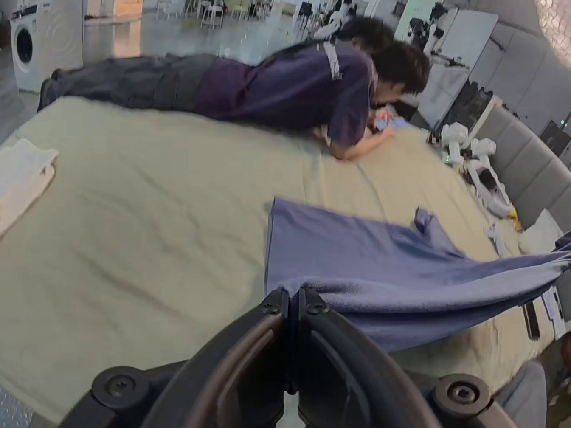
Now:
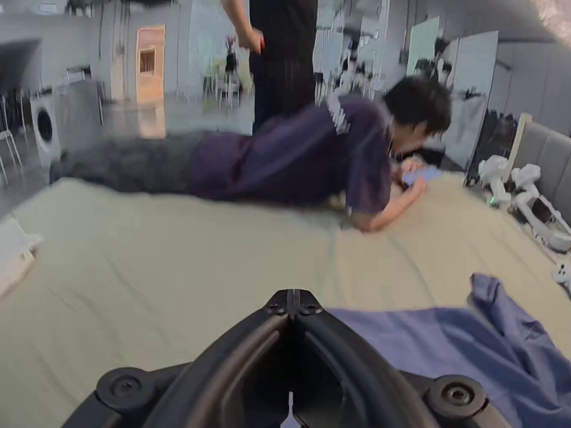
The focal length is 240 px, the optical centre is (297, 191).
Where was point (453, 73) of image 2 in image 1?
[443, 40]
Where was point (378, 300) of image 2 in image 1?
[347, 208]
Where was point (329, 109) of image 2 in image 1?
[328, 57]
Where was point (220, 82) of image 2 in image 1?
[203, 0]
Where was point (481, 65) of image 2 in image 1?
[473, 40]
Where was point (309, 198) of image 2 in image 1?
[298, 127]
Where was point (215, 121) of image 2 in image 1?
[194, 40]
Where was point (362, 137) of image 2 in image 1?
[350, 86]
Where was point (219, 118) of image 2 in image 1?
[198, 37]
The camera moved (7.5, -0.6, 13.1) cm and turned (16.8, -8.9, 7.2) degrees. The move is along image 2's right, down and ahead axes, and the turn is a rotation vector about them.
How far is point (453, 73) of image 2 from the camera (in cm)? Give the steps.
Match in image 1: (443, 40)
Lens distortion: too large to triangulate
Estimated depth: about 268.8 cm
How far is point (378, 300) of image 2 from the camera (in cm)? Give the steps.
Match in image 1: (347, 208)
Lens distortion: too large to triangulate
Estimated depth: about 35.1 cm
